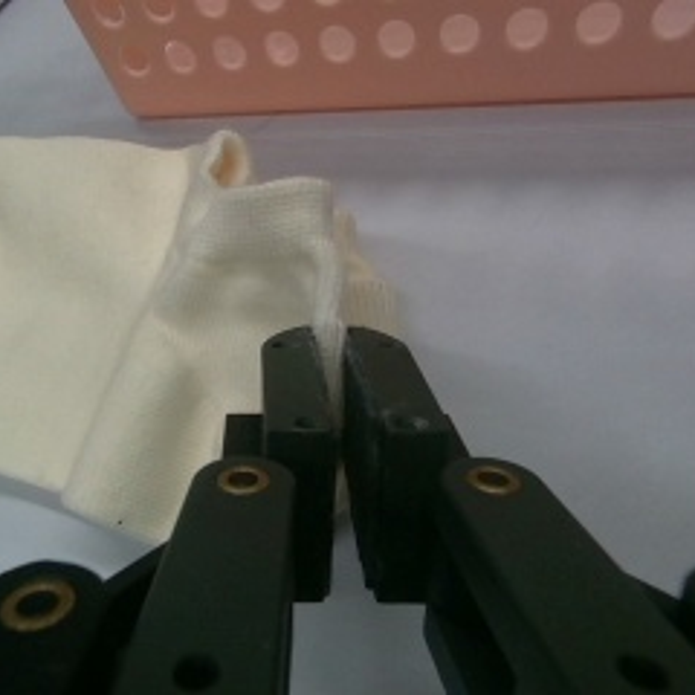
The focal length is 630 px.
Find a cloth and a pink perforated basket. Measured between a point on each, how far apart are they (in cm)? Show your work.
Cloth: pixel (47, 317), depth ≈ 13.6 cm
Pink perforated basket: pixel (201, 56), depth ≈ 17.1 cm
Offset in the image plane ≈ 7.8 cm
Depth offset = 17.1 − 13.6 = 3.5 cm
Total distance = √(offset in the image plane² + depth offset²) = √(7.8² + 3.5²) = 8.5 cm
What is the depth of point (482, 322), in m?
0.131
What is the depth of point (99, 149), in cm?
14.8
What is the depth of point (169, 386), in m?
0.103
